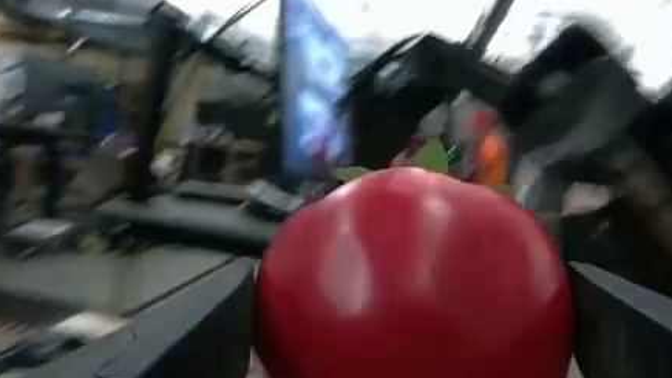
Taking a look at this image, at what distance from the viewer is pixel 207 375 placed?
0.081 meters

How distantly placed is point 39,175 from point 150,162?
12.076 feet

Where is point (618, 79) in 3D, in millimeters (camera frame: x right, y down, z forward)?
(111, -43, 190)

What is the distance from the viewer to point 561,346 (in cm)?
8.9

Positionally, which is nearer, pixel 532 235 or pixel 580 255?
pixel 532 235

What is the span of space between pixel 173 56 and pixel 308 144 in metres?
0.323

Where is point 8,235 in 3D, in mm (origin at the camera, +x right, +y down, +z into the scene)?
(-2390, 342, 3777)

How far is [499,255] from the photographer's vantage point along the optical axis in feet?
0.284

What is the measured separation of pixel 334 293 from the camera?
87mm

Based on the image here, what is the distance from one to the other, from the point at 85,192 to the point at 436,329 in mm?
5014

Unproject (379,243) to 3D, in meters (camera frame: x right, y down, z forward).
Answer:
(0.008, 0.009, 0.087)

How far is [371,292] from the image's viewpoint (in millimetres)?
84

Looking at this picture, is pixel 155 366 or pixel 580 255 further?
pixel 580 255

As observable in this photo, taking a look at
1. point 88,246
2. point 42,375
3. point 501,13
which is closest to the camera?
point 42,375

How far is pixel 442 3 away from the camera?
3.652m

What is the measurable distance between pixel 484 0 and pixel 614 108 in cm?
379.4

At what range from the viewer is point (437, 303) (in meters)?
0.082

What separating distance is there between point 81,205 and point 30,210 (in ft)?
1.431

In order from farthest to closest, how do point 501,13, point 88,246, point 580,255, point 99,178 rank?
point 99,178, point 88,246, point 501,13, point 580,255

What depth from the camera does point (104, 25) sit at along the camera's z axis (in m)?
4.765

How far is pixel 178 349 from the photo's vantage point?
71 millimetres

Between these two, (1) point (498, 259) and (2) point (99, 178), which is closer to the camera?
(1) point (498, 259)

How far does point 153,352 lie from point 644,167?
0.204 meters
